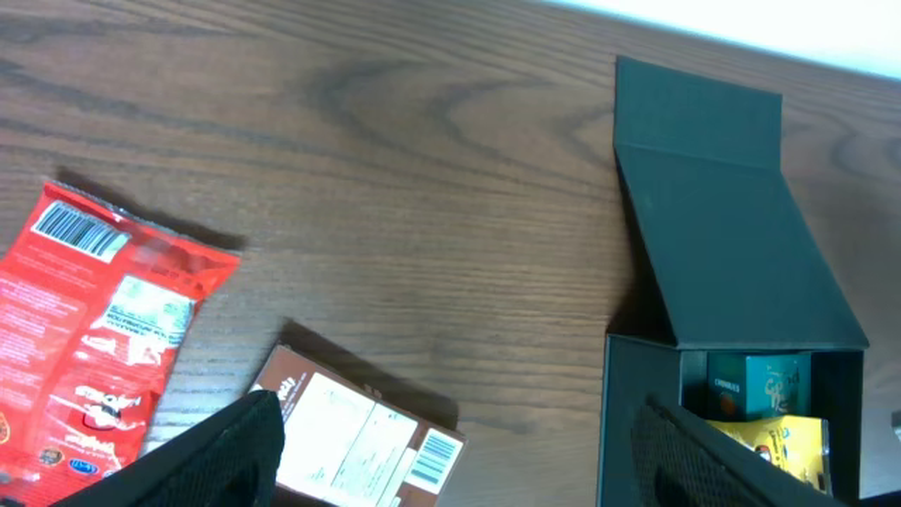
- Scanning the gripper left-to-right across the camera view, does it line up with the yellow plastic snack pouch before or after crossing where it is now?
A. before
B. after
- B
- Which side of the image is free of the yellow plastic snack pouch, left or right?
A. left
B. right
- A
